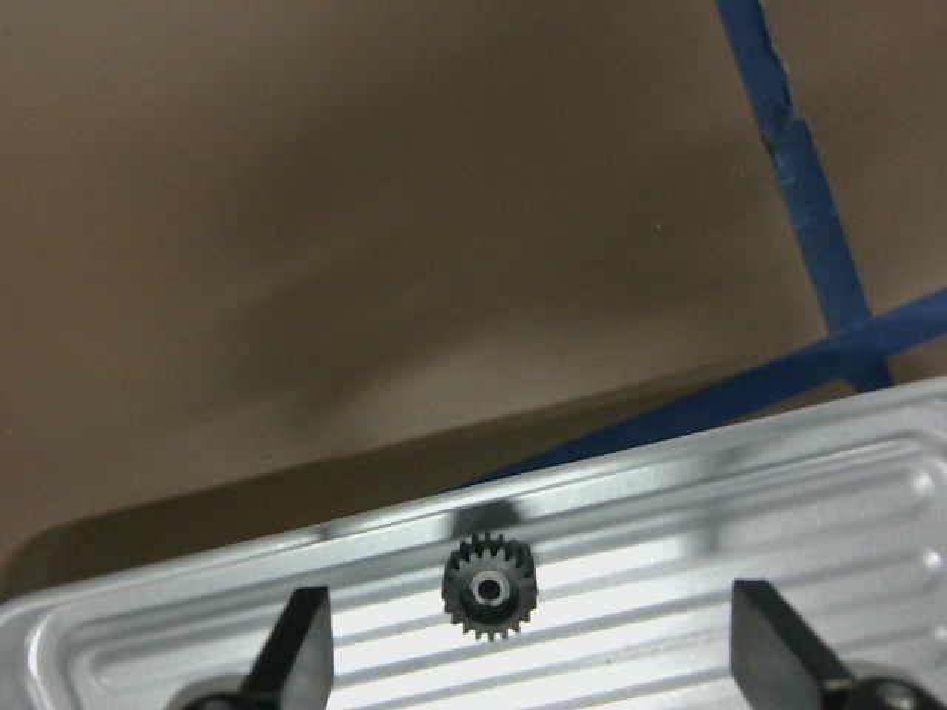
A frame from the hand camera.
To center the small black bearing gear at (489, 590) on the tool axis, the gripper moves 1 cm left and 1 cm up.
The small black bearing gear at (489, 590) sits 15 cm from the camera.
